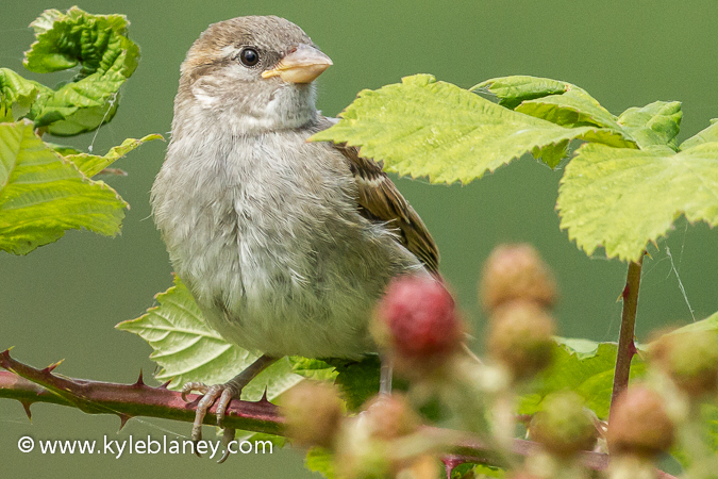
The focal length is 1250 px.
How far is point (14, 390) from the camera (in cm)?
37.0
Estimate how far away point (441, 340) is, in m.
0.24
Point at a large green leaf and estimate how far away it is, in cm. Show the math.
Pixel: (450, 132)
Edge pixels: (319, 132), (629, 145)
Apparent size = sqrt((629 - 319)^2 + (145 - 132)^2) = 310 px
Real size: about 7.5 cm
Depth = focal length * real size / apparent size = 1250 * 7.5 / 310 = 30.2 cm
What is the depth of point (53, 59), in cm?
39.9
